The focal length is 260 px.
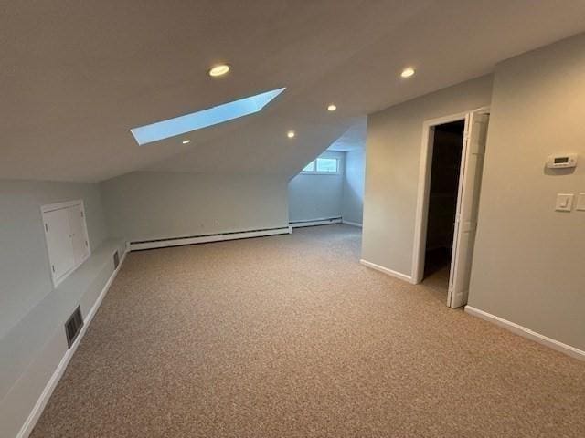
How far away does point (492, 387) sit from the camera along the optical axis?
5.52ft

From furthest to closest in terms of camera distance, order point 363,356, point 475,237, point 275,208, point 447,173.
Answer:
point 275,208 → point 447,173 → point 475,237 → point 363,356

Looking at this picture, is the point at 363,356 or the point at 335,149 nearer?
the point at 363,356

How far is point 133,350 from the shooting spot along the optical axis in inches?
81.2

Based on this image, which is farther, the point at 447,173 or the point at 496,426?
the point at 447,173

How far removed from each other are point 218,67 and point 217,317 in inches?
86.2

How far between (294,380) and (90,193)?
13.7ft

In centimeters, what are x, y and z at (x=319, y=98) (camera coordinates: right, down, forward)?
(32, -143, 303)

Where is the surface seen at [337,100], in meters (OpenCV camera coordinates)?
(0.55, -1.45, 3.14)

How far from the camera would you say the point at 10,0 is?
1.90 feet

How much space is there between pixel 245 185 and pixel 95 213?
2913mm

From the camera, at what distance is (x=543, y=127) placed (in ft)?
6.57

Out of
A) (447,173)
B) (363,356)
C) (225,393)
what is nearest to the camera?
(225,393)

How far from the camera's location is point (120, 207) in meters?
4.91

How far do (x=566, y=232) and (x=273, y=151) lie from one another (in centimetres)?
422

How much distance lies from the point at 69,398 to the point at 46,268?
134cm

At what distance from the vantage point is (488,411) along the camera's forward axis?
151 centimetres

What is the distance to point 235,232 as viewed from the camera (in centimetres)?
609

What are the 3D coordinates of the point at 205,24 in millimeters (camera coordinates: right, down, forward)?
(-342, -764, 1008)

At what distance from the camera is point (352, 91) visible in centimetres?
284

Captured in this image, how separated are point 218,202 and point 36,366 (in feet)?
14.8

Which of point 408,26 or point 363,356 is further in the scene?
point 363,356

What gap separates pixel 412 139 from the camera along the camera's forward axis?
124 inches
